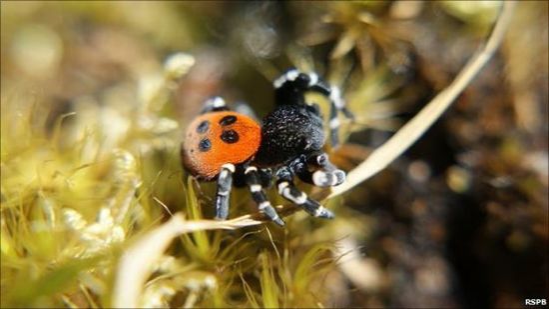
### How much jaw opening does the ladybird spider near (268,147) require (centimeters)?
0.9 cm

